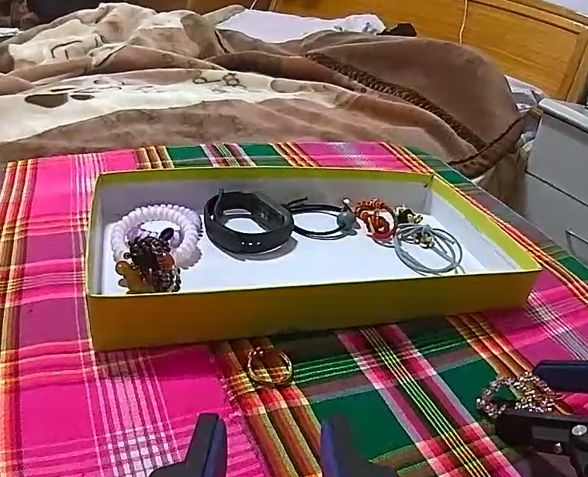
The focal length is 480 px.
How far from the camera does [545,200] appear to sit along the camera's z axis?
0.92m

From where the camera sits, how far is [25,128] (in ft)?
2.10

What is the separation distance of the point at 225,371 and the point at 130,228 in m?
0.13

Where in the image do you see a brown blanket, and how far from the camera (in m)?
(90, 95), 0.763 m

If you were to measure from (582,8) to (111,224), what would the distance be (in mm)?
1442

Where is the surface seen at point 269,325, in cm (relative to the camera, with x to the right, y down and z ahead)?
(-1.2, 4.4, 24.0)

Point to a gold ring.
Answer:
(270, 366)

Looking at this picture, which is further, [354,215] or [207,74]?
[207,74]

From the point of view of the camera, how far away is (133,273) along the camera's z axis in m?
0.26

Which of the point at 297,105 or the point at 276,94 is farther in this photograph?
the point at 276,94

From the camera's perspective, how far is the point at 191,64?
43.77 inches

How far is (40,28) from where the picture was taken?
4.054 ft

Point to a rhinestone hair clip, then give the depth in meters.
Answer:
(513,393), 0.230 meters

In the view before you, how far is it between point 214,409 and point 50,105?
713mm

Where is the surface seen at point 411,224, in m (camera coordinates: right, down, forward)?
(0.091, -0.012, 0.362)

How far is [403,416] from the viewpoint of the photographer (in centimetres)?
20.9

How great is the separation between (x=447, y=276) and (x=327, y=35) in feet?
3.65

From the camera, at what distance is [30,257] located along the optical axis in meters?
0.28

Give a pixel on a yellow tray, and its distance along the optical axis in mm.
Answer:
(307, 304), 239 mm

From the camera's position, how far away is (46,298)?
0.797 feet
